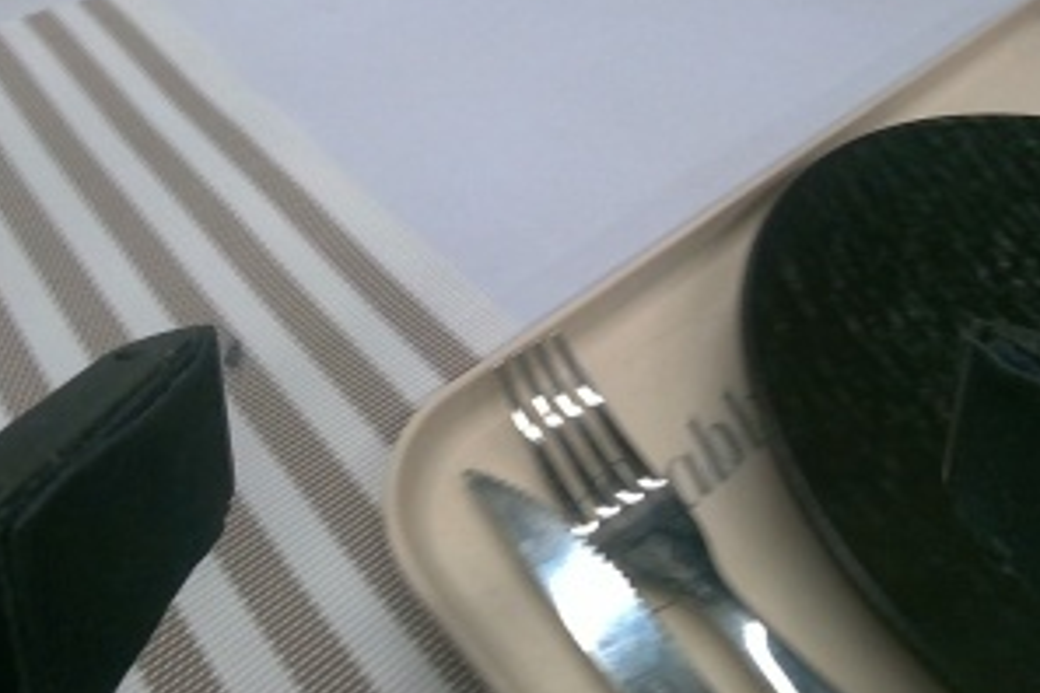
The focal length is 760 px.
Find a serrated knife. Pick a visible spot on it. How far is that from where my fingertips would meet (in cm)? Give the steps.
Where the fingertips would meet: pixel (577, 351), depth ≈ 11.2 cm
Serrated knife: pixel (618, 631), depth ≈ 15.2 cm
Forward = object depth - fingertip depth = 15.2 - 11.2 = 4.0 cm
Right of the fingertips ≈ 1.2 cm
Down from the fingertips ≈ 5.9 cm
Total distance = sqrt(forward^2 + right^2 + down^2) = sqrt(4.0^2 + 1.2^2 + 5.9^2) = 7.2 cm
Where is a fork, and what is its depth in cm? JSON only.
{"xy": [625, 509], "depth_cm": 17.2}
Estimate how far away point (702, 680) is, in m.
0.15
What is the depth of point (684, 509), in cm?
17.2
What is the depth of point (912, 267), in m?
0.21
